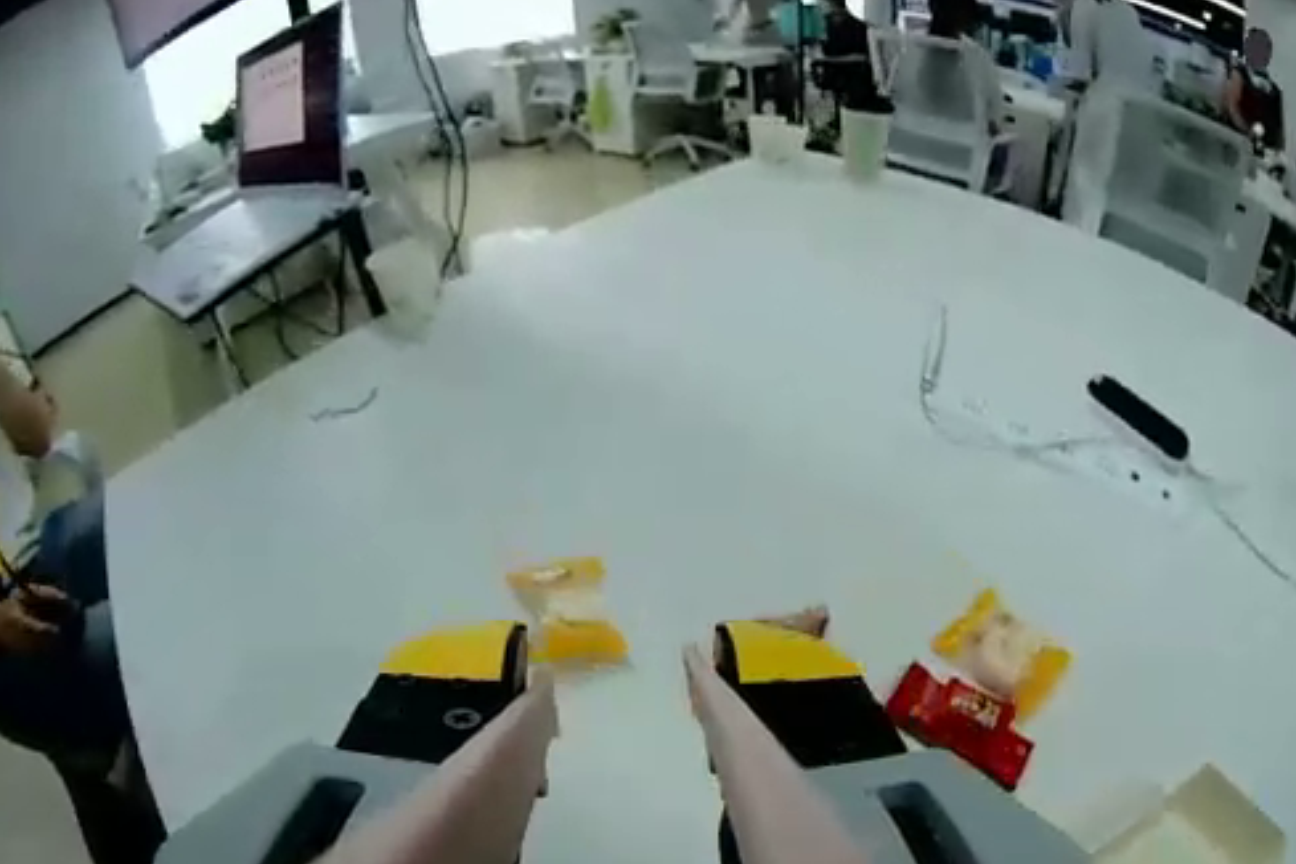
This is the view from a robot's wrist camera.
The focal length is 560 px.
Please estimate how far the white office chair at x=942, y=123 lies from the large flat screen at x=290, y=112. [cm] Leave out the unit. 191.7
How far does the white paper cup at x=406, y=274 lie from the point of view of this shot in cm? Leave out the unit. 49.0
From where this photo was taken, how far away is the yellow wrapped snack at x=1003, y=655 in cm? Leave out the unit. 20.2
